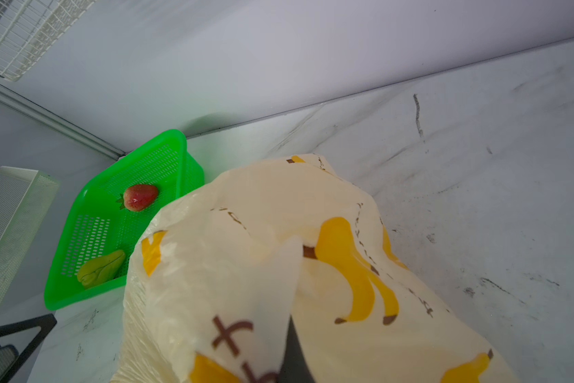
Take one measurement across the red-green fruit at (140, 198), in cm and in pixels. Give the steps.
Actual span ≈ 5.8 cm
Opposite edges: (140, 184), (140, 210)
Span in the image = 210 - 184 = 26 px
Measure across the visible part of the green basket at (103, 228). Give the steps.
Actual span ≈ 40.1 cm
Opposite edges: (47, 308), (183, 135)
Span in the image = √((183 - 47)² + (308 - 135)²) = 220 px
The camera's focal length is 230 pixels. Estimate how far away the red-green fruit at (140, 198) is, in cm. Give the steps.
Distance from the camera = focal length × actual span / span in the image = 230 × 5.8 / 26 = 51.3 cm
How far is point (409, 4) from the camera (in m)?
0.28
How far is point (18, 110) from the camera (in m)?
0.59
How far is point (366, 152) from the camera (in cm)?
34.4
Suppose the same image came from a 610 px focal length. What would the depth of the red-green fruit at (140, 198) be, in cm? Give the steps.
Distance from the camera = focal length × actual span / span in the image = 610 × 5.8 / 26 = 136.1 cm
